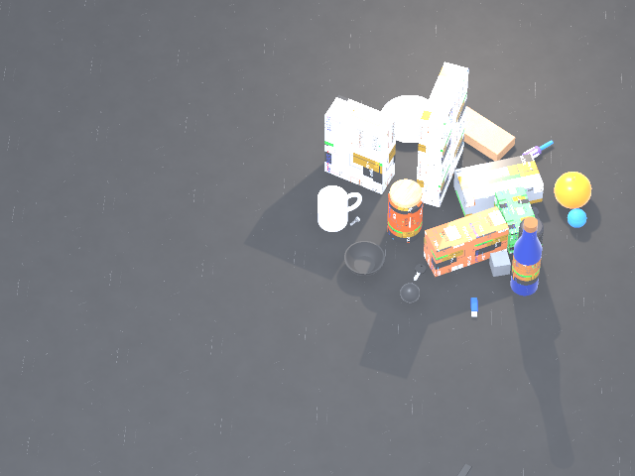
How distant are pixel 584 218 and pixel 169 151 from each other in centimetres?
95.5

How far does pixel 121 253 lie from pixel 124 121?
1.219ft

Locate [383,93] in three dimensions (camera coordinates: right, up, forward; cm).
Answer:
(15.3, 33.4, 576.5)

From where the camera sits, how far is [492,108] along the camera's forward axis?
5.737m

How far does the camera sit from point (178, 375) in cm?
531.8

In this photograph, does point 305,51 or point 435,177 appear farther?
point 305,51

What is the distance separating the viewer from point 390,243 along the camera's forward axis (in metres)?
5.516

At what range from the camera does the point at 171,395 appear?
5.289 metres

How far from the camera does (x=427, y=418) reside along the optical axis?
525.1 centimetres

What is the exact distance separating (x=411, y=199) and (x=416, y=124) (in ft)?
1.150

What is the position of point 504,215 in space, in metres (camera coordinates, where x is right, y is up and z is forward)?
(0.410, 0.049, 5.465)

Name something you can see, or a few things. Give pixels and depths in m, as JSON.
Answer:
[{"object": "ball", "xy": [410, 293], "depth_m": 5.391}]

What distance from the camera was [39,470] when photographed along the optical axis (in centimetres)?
518.3

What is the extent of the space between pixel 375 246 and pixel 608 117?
2.171ft

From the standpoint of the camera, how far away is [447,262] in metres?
5.436

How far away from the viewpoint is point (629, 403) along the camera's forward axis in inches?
207.50

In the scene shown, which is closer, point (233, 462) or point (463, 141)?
point (233, 462)
